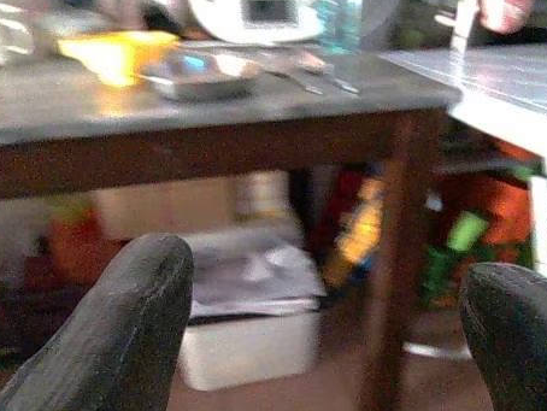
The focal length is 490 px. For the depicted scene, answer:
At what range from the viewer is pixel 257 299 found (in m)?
1.003

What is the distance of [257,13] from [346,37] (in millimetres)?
175

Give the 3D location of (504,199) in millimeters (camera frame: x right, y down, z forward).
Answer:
(535, -15, 1107)

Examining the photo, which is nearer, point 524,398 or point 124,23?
point 524,398

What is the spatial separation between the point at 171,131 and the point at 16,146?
0.556 ft

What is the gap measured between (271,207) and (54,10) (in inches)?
25.26

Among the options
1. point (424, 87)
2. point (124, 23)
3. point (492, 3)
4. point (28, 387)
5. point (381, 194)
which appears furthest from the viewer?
point (124, 23)

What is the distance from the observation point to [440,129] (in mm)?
680

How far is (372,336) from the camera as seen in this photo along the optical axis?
880 millimetres

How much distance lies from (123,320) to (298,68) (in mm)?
736

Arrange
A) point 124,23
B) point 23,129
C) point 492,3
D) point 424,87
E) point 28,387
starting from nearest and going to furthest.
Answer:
1. point 28,387
2. point 23,129
3. point 424,87
4. point 492,3
5. point 124,23

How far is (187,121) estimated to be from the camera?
22.64 inches

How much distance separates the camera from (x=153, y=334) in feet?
0.251

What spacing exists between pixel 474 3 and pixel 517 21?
0.089m

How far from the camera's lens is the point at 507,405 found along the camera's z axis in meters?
0.080

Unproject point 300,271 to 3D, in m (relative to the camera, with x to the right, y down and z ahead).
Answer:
(0.059, 0.144, 1.055)

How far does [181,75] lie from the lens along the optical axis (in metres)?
0.683

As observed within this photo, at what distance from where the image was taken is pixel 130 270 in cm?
8.3

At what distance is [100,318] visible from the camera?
70mm

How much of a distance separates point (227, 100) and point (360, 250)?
0.602 metres

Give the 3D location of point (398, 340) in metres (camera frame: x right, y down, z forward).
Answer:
(0.228, 0.247, 0.871)

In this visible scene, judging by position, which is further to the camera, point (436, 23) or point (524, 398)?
point (436, 23)

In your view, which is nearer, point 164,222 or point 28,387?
point 28,387
